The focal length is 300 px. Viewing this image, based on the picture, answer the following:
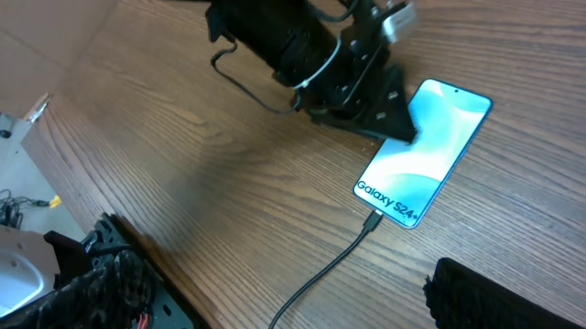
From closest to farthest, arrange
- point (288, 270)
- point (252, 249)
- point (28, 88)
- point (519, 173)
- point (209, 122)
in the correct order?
point (519, 173), point (288, 270), point (252, 249), point (209, 122), point (28, 88)

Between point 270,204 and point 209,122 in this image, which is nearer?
point 270,204

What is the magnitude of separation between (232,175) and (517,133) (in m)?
0.328

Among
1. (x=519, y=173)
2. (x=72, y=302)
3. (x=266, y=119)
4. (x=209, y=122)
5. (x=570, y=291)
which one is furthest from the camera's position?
(x=209, y=122)

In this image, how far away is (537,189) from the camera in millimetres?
266

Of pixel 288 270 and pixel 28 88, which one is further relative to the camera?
pixel 28 88

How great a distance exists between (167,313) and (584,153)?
468 mm

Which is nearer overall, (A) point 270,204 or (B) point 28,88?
(A) point 270,204

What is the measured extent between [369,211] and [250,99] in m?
0.236

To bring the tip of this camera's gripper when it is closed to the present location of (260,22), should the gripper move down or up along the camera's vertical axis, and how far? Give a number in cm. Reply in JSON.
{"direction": "up", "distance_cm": 13.3}

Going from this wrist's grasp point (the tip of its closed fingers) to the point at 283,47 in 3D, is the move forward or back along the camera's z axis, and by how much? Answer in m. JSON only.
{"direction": "forward", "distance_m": 0.125}

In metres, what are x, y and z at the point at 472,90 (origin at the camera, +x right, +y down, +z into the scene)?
(0.195, -0.078, 0.315)

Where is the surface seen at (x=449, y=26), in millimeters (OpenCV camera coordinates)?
(187, -161, 348)

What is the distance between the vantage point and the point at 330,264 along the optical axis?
31.6cm

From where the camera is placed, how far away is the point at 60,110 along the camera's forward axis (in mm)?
652

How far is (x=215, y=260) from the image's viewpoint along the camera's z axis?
0.378m

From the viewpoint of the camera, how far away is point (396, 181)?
312 mm

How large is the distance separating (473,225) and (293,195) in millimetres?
190

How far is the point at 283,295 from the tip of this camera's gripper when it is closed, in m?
0.261

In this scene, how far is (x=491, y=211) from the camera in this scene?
0.275 metres

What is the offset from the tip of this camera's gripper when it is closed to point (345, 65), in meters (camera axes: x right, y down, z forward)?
(0.045, -0.115, 0.149)

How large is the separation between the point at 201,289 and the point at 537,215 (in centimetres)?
36.8

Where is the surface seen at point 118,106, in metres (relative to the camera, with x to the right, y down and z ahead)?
(-0.329, -0.109, 0.565)

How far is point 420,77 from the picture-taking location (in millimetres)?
342

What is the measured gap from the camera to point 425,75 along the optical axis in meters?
0.341

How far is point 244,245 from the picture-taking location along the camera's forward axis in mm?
368

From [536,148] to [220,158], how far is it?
0.363m
